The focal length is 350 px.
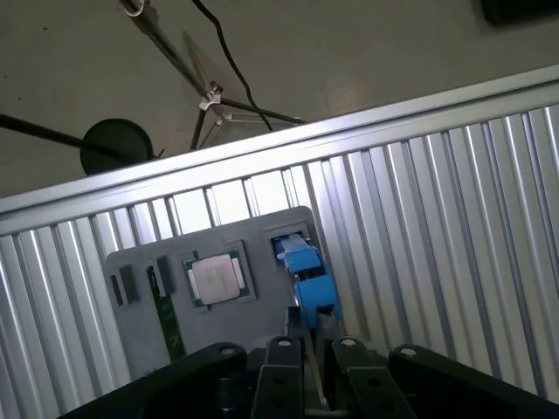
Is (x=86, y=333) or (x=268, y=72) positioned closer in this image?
(x=86, y=333)

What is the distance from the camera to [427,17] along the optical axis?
1.146 meters

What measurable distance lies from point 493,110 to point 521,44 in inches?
42.89

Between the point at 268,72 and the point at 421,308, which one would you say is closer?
the point at 421,308

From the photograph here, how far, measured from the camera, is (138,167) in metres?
0.349

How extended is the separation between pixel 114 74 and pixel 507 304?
1.257m

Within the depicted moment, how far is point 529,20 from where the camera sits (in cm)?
113.5

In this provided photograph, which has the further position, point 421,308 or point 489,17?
point 489,17

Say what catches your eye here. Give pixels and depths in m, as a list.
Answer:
- disk (301, 263): 0.193 m

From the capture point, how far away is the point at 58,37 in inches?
45.72

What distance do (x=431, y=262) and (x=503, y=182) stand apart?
0.109 meters

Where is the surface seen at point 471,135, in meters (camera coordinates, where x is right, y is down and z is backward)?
(0.193, -0.079, -0.346)

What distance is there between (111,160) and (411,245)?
1.019 meters

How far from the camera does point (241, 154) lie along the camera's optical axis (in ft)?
1.144

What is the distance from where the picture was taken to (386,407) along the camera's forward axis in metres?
0.081

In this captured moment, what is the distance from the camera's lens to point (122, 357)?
0.335 metres

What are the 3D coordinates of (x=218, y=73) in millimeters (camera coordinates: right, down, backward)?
(-201, -467, -1145)

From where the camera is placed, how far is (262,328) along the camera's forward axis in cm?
32.8
